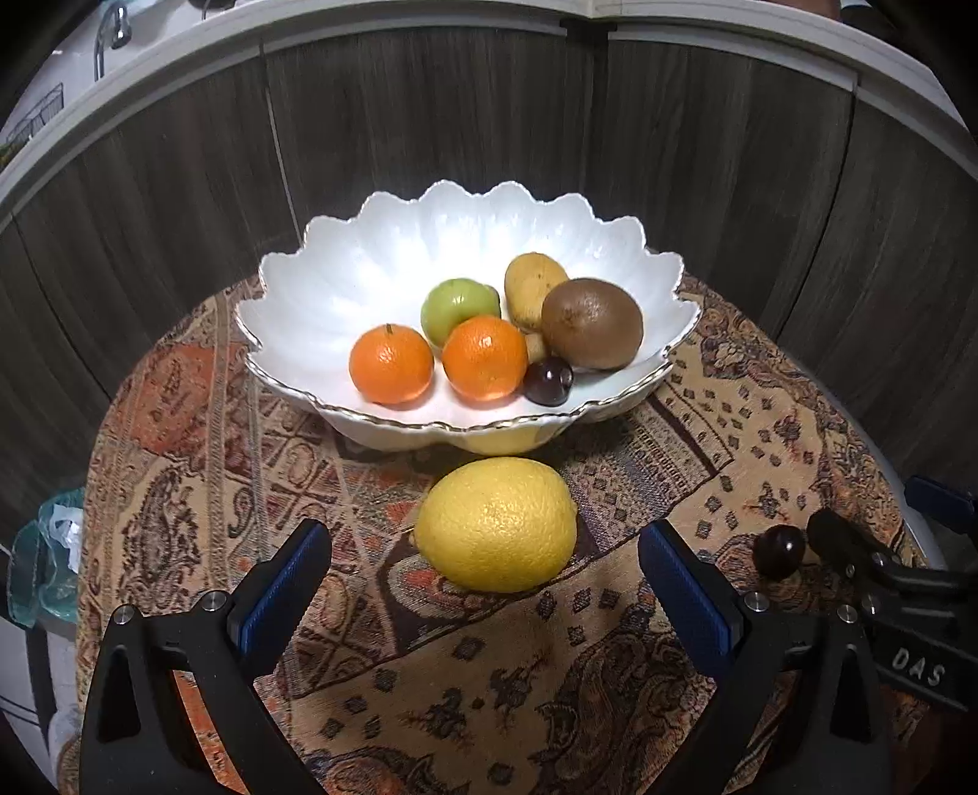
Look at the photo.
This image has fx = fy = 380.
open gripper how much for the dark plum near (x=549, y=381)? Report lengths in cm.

2.6 centimeters

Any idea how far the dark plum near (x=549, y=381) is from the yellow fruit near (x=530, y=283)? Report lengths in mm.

78 millimeters

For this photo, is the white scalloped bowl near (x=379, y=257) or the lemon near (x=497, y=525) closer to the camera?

The lemon

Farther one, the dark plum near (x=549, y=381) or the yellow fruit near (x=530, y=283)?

The yellow fruit

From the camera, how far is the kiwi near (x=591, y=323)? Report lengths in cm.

18.1 centimeters

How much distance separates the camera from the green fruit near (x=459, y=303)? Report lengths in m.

0.207 meters

